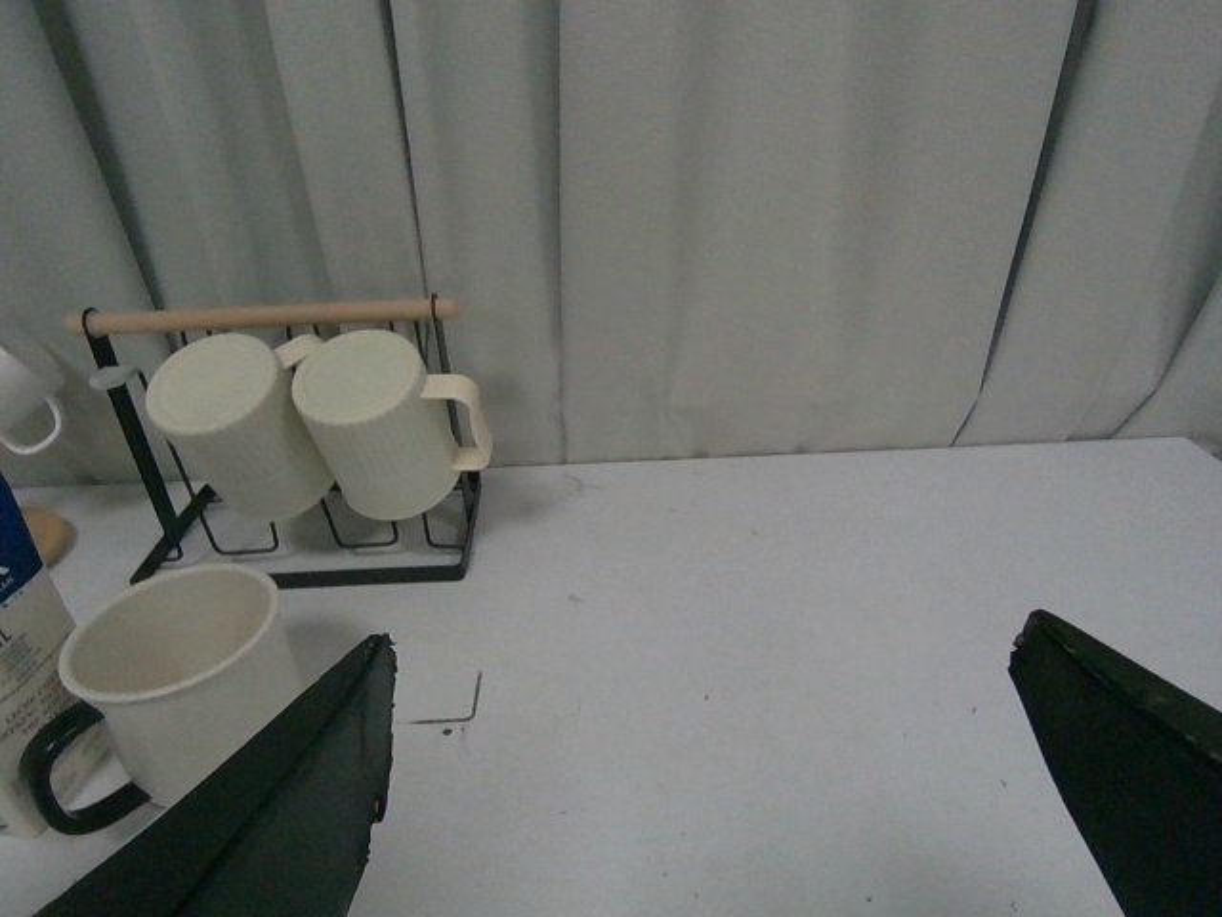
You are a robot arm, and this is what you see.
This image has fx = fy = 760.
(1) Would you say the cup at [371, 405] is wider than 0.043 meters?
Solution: yep
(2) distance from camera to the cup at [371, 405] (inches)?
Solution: It's about 16.6 inches away.
